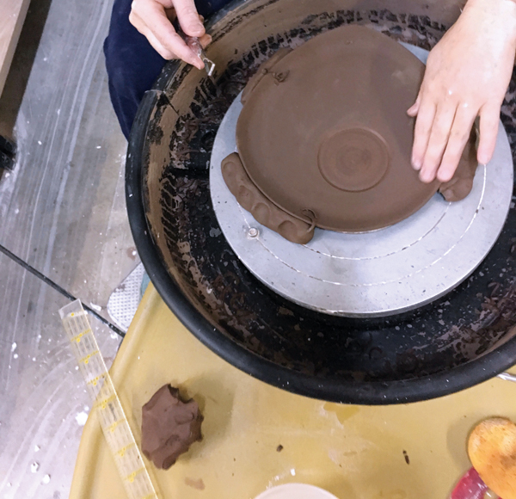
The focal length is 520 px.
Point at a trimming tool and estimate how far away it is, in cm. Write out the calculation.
Location: (195, 47)
Edge pixels: (174, 21), (213, 70)
Span in the image = sqrt((213 - 174)^2 + (70 - 21)^2) = 63 px
Physical span: about 7.0 cm
Depth = focal length * physical span / span in the image = 520 * 7.0 / 63 = 57.8 cm
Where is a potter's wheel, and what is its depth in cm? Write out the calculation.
Location: (370, 255)
Edge pixels: (233, 247), (499, 234)
Span in the image = sqrt((499 - 233)^2 + (247 - 234)^2) = 266 px
Physical span: about 28.5 cm
Depth = focal length * physical span / span in the image = 520 * 28.5 / 266 = 55.7 cm
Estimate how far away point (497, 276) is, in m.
0.584
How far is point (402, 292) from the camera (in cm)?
55.1
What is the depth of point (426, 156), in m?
0.542
